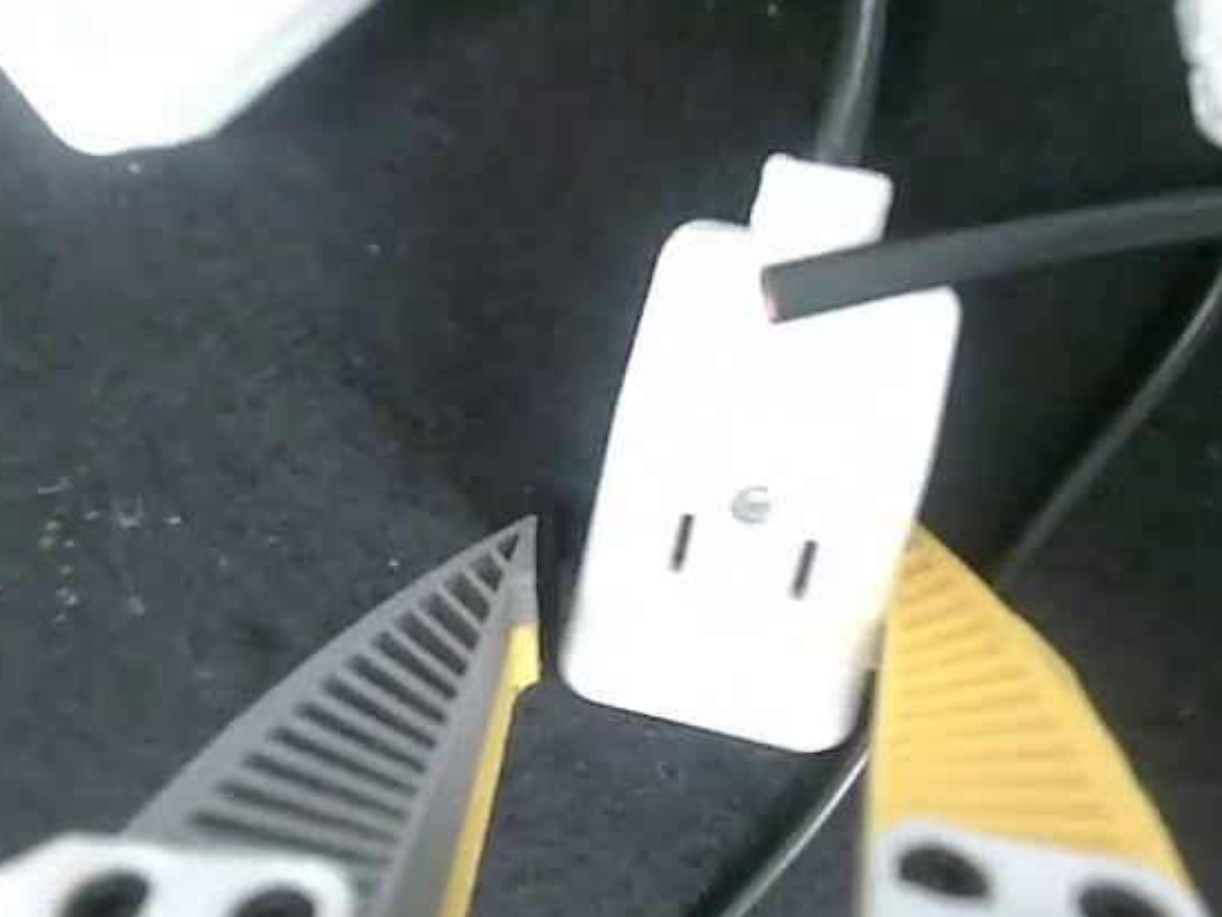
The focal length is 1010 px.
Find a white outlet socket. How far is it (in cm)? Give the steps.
Location: (771, 517)
Edges: (700, 727), (839, 170)
Span in the image = sqrt((839 - 700)^2 + (727 - 170)^2) = 574 px
Actual span: about 5.9 cm
Depth = focal length * actual span / span in the image = 1010 * 5.9 / 574 = 10.4 cm
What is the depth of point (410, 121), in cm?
10.1
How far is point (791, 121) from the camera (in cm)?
9.9
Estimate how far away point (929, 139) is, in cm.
9.9
